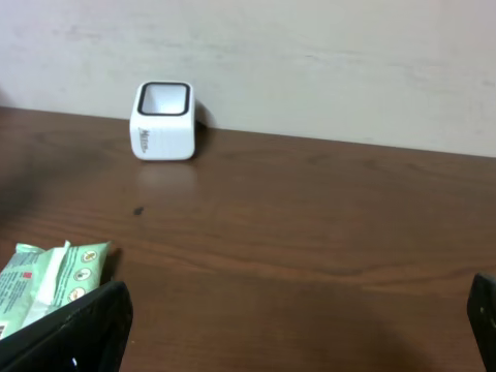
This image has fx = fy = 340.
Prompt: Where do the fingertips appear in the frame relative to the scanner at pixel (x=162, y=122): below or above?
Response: In the frame, the fingertips are below the scanner at pixel (x=162, y=122).

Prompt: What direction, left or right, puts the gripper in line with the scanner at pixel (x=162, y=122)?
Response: I'd say left.

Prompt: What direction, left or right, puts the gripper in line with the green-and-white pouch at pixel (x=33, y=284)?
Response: I'd say left.

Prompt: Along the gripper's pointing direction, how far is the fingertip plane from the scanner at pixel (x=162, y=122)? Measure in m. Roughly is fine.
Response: I'd say 0.39 metres.

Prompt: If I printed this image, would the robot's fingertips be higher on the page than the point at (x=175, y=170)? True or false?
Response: False.

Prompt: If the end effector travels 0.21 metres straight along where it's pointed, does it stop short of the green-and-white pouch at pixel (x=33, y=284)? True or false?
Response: False

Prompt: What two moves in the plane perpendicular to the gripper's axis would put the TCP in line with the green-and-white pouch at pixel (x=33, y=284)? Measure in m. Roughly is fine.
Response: Move 0.20 metres left and 0.11 metres down.

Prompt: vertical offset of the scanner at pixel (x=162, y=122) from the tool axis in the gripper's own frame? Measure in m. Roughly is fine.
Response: Move the gripper 0.04 metres down.

